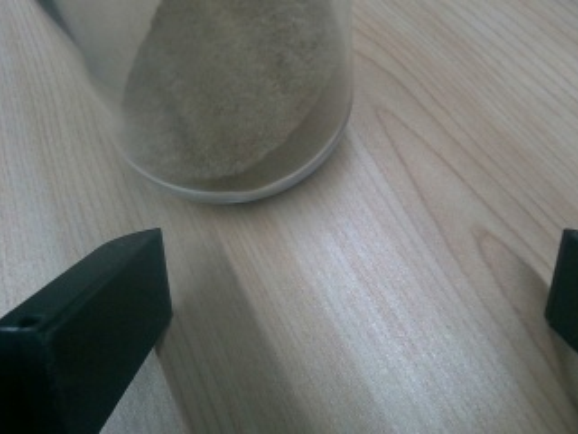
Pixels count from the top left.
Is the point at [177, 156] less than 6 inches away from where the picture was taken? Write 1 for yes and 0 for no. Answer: 1
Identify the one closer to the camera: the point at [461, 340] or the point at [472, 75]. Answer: point at [461, 340]
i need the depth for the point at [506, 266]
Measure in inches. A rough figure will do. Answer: 4
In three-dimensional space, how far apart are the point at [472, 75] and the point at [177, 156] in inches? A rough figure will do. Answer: 4
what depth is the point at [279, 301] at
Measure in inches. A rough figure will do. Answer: 4
